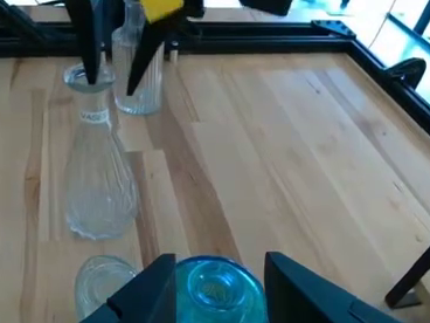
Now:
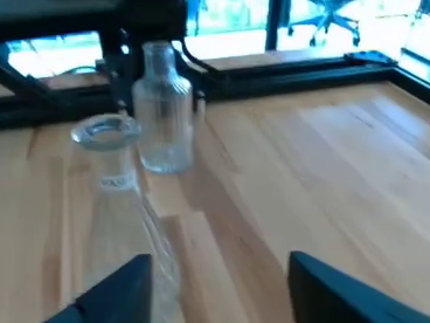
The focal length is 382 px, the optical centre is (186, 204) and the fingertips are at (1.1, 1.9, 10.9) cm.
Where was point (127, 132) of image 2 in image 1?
[107, 80]
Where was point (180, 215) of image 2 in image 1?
[143, 152]
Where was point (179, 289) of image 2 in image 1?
[135, 207]
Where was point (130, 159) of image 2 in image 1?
[106, 98]
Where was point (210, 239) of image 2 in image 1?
[166, 173]
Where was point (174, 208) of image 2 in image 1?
[139, 145]
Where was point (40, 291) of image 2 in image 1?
[22, 201]
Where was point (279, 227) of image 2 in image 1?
[224, 170]
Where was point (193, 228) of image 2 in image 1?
[153, 163]
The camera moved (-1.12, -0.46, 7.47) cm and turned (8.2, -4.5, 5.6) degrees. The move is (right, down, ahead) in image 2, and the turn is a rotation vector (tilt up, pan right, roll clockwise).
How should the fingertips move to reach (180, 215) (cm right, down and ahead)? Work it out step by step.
Same point in image 1: (143, 152)
Lens distortion: small
With the camera's turn undone = (143, 152) rotated by (-8.2, 4.5, -5.6) degrees = (171, 210)
Disparity in x = 171 − 180 = -9 px, too small to triangulate
Estimated depth ≈ 36.0 cm
Right of the camera = (x − centre x) × depth ÷ focal length = (180 − 186) × 36.0 ÷ 382 = -0.6 cm
Down from the camera = (y − centre y) × depth ÷ focal length = (215 − 204) × 36.0 ÷ 382 = 1.0 cm
Offset = (right, down, depth) − fingertips = (-0.6, 1.0, 36.0) − (1.1, 1.9, 10.9) = (-1.7, -0.9, 25.1) cm
Would closing now pinch that exact spot? no
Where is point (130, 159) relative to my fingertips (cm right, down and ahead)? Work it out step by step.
Same point in image 1: (106, 98)
Lens distortion: small
With the camera's turn undone = (106, 98) rotated by (-8.2, 4.5, -5.6) degrees = (132, 162)
Disparity in y = 162 − 159 = 3 px, too small to triangulate
Estimated depth ≈ 21.0 cm
Right of the camera = (x − centre x) × depth ÷ focal length = (130 − 186) × 21.0 ÷ 382 = -3.1 cm
Down from the camera = (y − centre y) × depth ÷ focal length = (159 − 204) × 21.0 ÷ 382 = -2.5 cm
Offset = (right, down, depth) − fingertips = (-3.1, -2.5, 21.0) − (1.1, 1.9, 10.9) = (-4.2, -4.4, 10.1) cm
Would closing now pinch that exact spot? no
